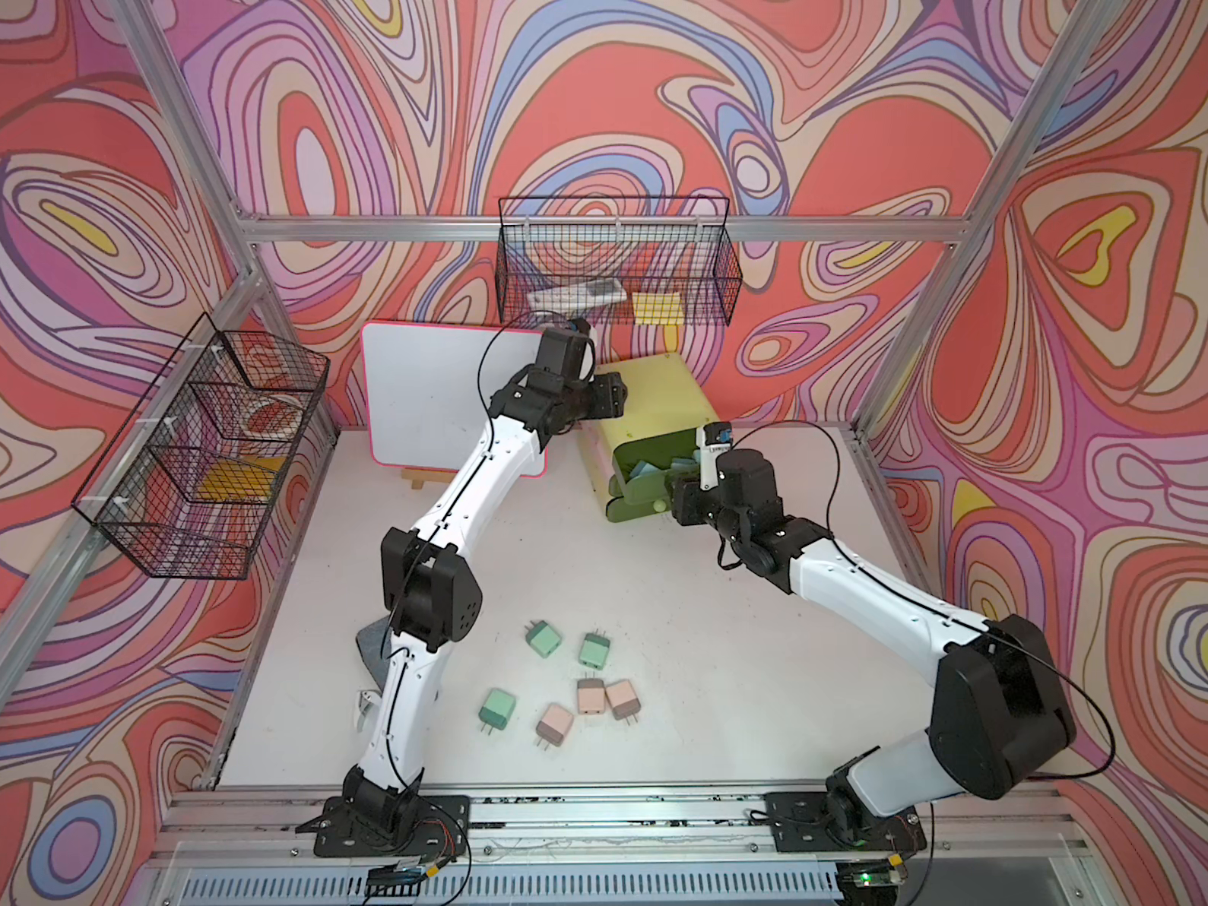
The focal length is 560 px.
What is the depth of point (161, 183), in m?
0.765
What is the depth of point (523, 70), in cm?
77.3
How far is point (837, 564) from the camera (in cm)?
57.4
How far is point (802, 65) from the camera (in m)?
0.765
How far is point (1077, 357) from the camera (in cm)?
72.9
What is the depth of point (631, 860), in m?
0.734
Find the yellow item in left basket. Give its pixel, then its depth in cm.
(224, 479), 72.7 cm
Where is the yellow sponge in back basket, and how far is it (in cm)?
(669, 306), 92.7 cm
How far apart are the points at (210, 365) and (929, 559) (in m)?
1.268
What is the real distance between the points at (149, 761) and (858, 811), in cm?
89.6
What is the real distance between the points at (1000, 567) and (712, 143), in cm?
78.8
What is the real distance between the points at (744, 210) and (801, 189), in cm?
8.9
